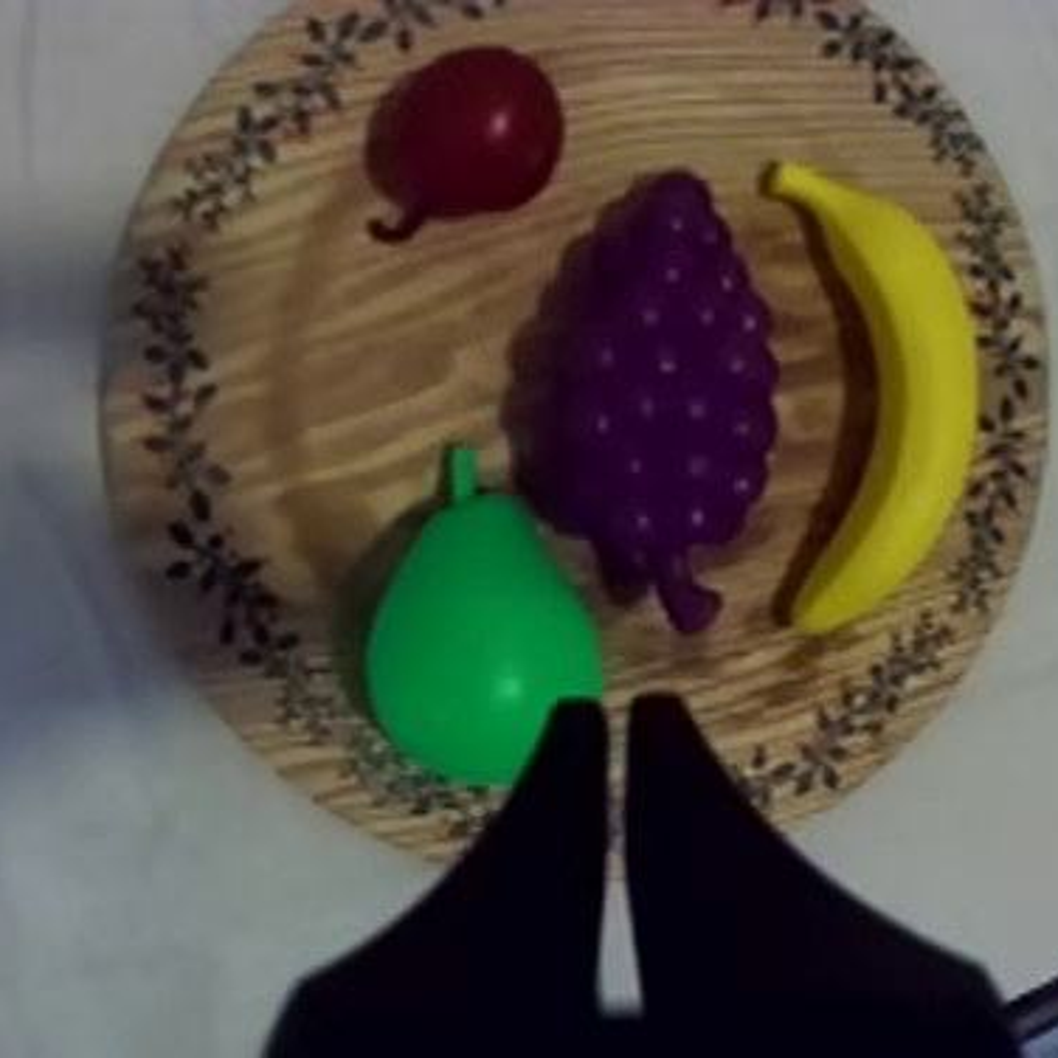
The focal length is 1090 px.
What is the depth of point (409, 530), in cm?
34.0
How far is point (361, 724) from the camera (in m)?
0.33
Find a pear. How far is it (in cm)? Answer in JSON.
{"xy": [474, 631], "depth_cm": 29.3}
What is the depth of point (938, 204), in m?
0.38
